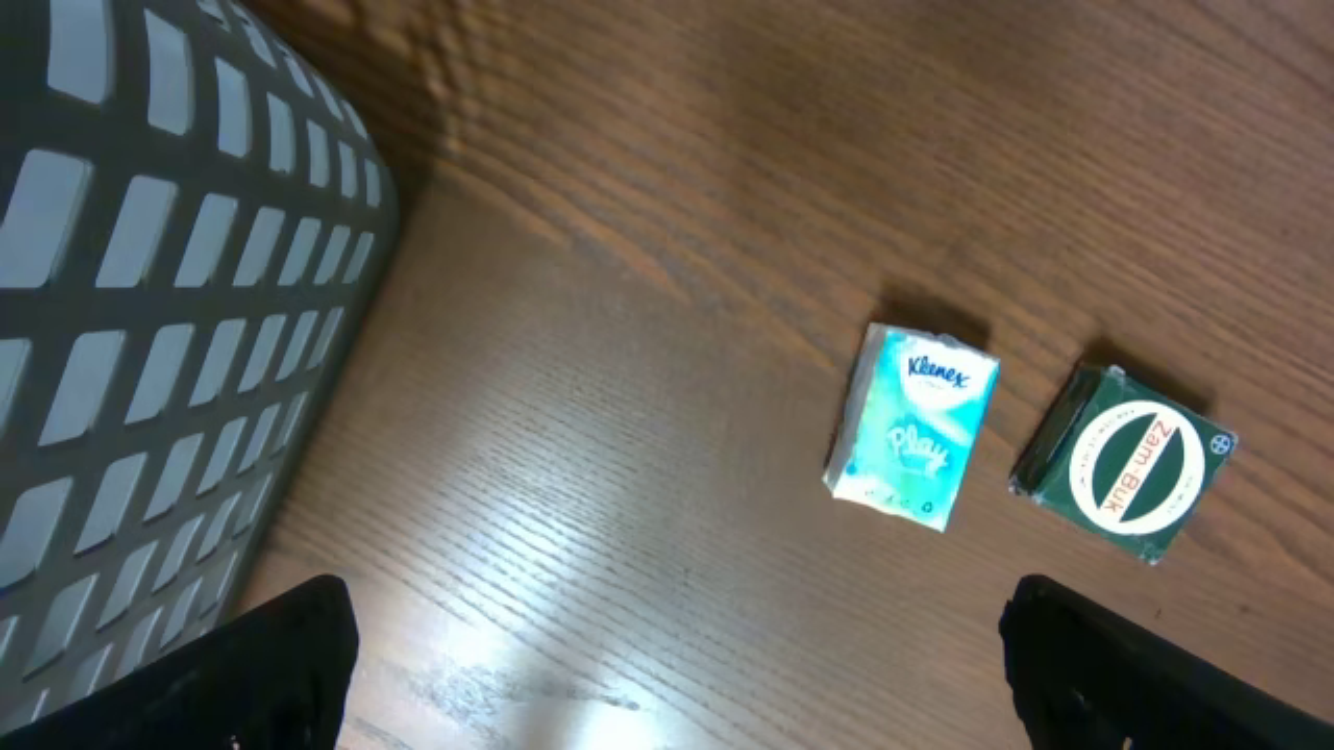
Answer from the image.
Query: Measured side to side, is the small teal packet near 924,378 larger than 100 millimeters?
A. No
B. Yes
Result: A
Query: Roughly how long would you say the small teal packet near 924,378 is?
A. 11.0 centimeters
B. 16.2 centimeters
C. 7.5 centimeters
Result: C
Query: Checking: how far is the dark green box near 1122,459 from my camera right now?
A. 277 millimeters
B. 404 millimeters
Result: A
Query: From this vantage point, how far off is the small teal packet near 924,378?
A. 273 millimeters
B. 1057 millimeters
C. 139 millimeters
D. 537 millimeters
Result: A
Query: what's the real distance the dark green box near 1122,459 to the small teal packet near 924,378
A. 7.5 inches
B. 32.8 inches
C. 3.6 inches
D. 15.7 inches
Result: C
